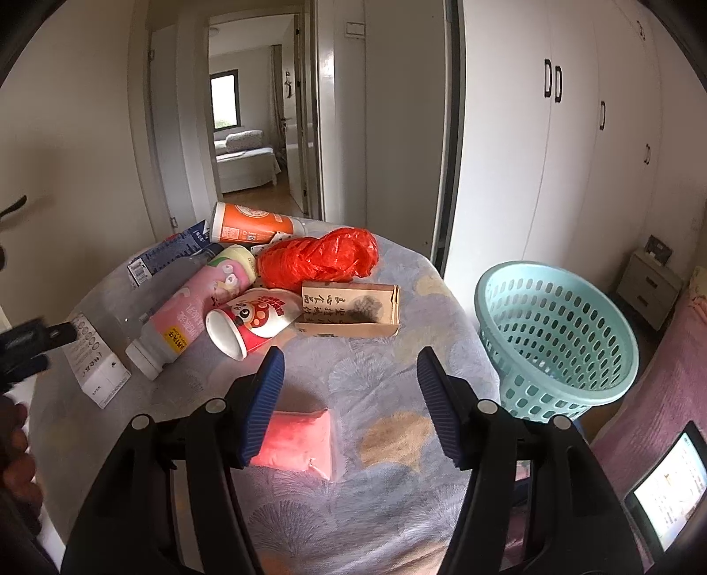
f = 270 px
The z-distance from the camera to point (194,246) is 31.1 cm.
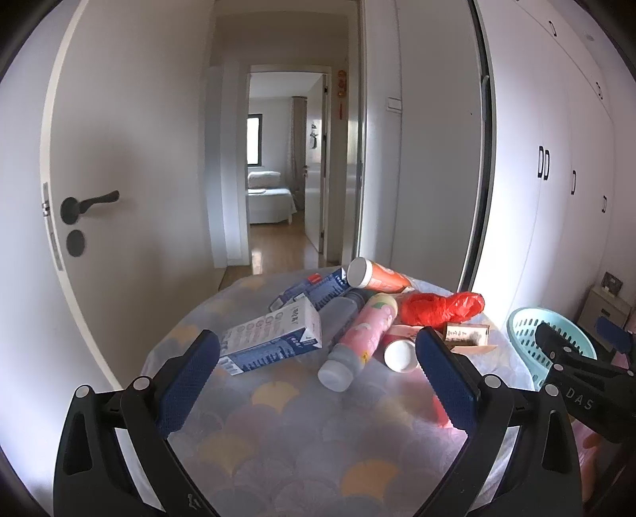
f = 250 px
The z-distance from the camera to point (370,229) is 118.9 cm.
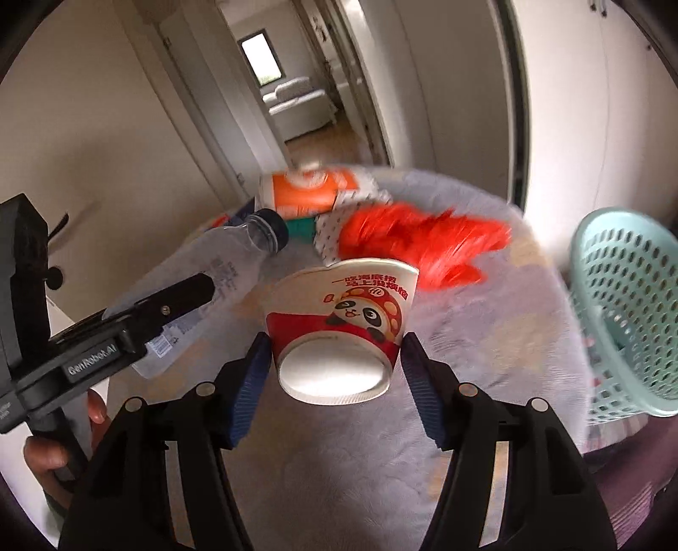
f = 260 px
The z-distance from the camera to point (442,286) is 20.0 cm.
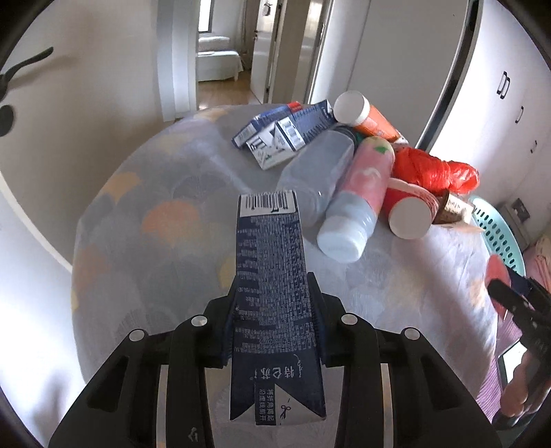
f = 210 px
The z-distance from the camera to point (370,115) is 23.0 cm.
